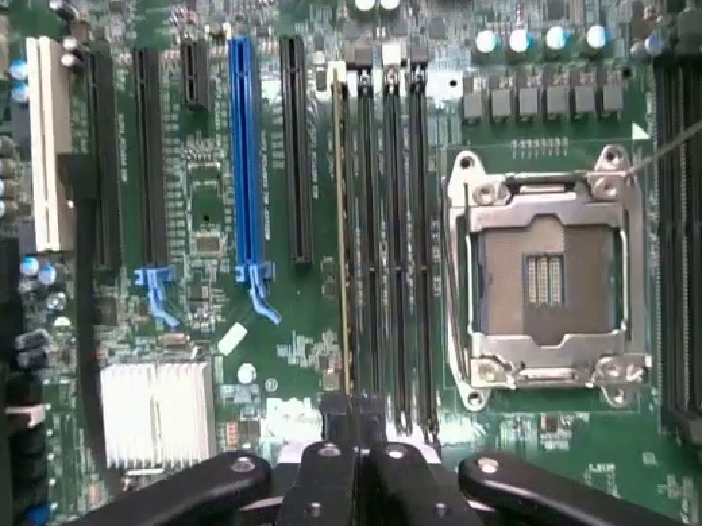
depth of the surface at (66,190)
about 199 mm
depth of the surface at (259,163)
about 215 mm
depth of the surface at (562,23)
about 210 mm
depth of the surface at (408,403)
about 217 mm
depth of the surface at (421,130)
about 211 mm
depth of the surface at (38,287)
about 217 mm
